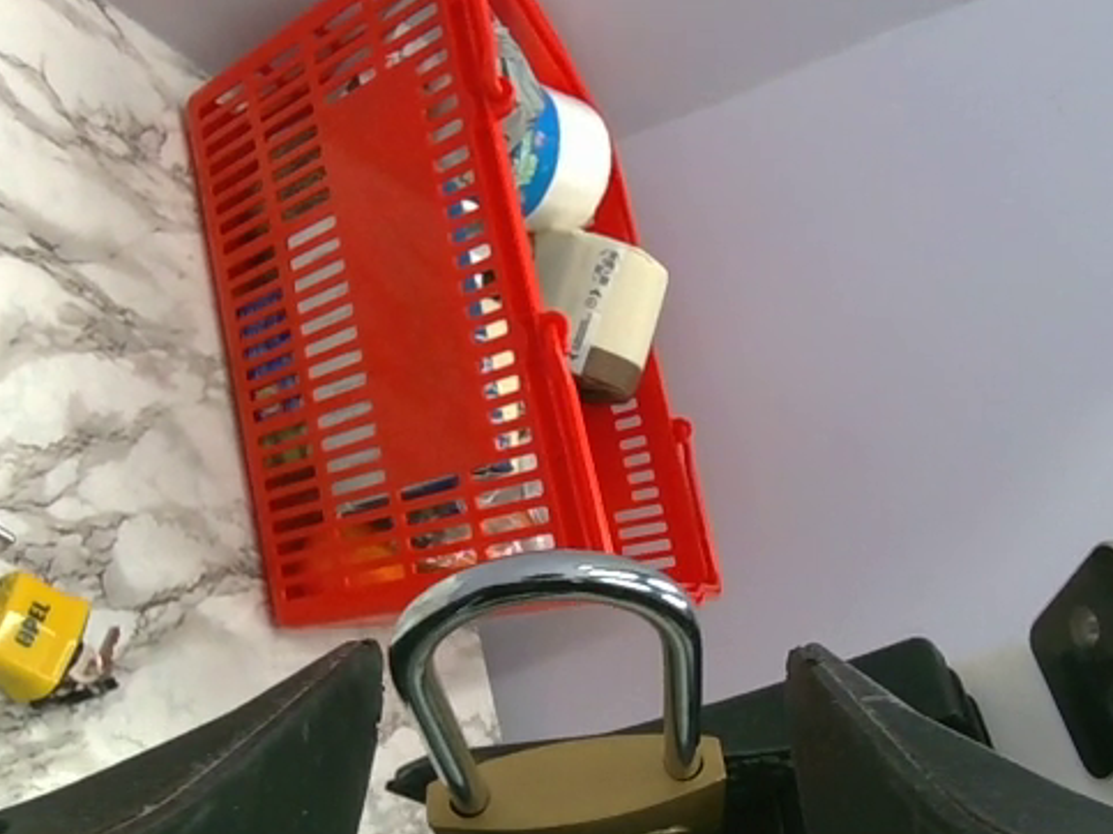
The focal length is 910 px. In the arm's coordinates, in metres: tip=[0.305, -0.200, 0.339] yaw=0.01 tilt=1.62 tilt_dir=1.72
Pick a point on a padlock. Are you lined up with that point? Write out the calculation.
Padlock: pixel (621, 789)
Going straight down, the gripper lands: left of the image
Offset right in the image ≈ 0.035 m
Offset up in the image ≈ 0.000 m
Image right, in the arm's axes = (cos(yaw), sin(yaw)) = (cos(0.01), sin(0.01)) = (1.000, 0.010)
Image up, in the arm's axes = (-sin(yaw), cos(yaw)) = (-0.010, 1.000)
Move = offset right × image right + offset up × image up = 0.035 × (1.000, 0.010) + 0.000 × (-0.010, 1.000) = (0.035, 0.000) m
Target = tip + move = (0.305, -0.200) + (0.035, 0.000) = (0.340, -0.200) m
Distance to move = √(0.035² + 0.000²) = 0.035 m
Lined up (within 0.02 m)? 0.035 ≥ 0.02, so no
